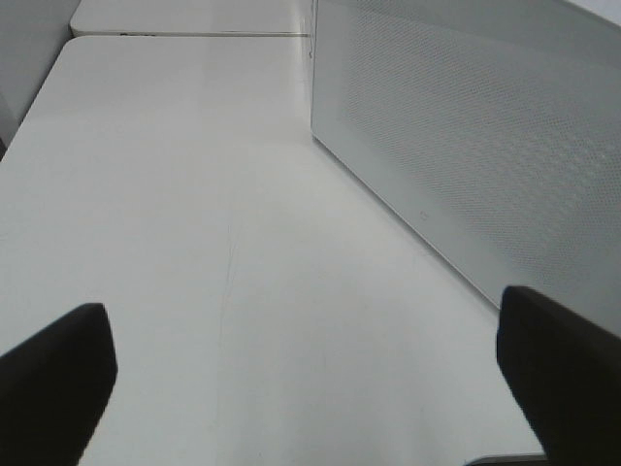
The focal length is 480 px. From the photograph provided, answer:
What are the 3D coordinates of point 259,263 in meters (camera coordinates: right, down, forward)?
(-0.045, 0.047, 0.434)

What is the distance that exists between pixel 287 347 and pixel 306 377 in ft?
0.093

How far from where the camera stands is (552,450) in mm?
101

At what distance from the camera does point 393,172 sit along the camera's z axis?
0.442 meters

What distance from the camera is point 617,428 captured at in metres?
0.080

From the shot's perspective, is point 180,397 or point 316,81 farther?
point 316,81

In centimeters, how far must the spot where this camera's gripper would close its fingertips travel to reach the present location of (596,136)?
22.5

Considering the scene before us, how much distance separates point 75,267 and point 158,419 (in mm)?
165

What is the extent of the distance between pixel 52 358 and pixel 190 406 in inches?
11.13

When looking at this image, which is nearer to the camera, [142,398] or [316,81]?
[142,398]

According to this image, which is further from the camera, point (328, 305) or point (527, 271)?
point (328, 305)

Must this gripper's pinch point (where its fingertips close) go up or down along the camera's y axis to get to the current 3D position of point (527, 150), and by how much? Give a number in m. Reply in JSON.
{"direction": "up", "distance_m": 0.071}

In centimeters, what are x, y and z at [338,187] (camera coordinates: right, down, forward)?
(3.0, -2.5, 49.5)

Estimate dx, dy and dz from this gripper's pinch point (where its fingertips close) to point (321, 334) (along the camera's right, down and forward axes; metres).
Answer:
(0.011, 0.068, 0.268)

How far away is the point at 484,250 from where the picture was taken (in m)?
0.381

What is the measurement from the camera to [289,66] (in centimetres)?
63.9

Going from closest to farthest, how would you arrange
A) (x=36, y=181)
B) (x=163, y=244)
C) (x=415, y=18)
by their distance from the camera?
(x=415, y=18) → (x=163, y=244) → (x=36, y=181)

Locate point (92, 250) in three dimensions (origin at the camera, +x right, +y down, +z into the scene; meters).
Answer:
(-0.198, 0.036, 0.443)

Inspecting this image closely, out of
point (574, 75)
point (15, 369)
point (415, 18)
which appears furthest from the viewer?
point (415, 18)

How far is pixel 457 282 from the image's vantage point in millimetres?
421

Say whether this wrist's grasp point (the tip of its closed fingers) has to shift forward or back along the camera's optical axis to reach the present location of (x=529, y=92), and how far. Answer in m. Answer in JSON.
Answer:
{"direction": "forward", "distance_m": 0.168}

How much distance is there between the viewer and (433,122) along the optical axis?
370 mm

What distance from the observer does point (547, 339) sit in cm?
10.0

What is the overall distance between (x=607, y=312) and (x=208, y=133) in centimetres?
42.0

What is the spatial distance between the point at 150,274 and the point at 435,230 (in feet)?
0.837

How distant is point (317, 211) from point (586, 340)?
38.7 centimetres

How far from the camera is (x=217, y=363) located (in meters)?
0.372
